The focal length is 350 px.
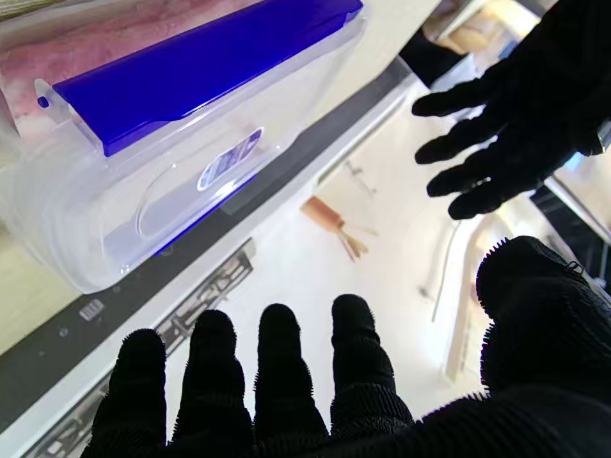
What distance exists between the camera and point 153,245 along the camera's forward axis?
20.2cm

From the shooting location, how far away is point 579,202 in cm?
132.4

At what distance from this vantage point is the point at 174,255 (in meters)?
0.541

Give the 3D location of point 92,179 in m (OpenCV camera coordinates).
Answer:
(-0.068, -0.016, 0.111)

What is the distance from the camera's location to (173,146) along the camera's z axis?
13.0cm

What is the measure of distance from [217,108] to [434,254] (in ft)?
2.414

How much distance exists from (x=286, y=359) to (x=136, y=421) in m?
0.048

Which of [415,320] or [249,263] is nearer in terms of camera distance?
[249,263]

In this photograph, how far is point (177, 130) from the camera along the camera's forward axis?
0.123m

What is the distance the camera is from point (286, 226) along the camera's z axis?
65.8 centimetres

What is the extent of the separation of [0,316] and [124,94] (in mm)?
320

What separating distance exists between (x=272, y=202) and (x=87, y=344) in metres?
0.370

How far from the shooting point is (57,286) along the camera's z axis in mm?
364

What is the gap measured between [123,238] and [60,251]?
0.033 metres

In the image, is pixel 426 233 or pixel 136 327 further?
pixel 426 233

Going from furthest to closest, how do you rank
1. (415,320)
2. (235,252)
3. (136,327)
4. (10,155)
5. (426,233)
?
(426,233)
(415,320)
(235,252)
(136,327)
(10,155)

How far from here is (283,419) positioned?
0.101 metres

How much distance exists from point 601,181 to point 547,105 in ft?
5.268

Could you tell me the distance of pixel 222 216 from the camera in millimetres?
610

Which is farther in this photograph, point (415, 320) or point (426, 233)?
point (426, 233)

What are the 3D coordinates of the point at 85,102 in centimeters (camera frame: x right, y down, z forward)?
(-6.6, -3.8, 10.3)

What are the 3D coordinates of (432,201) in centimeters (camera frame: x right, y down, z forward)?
(30.8, -6.6, 85.5)

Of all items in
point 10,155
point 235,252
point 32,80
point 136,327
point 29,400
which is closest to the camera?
point 32,80
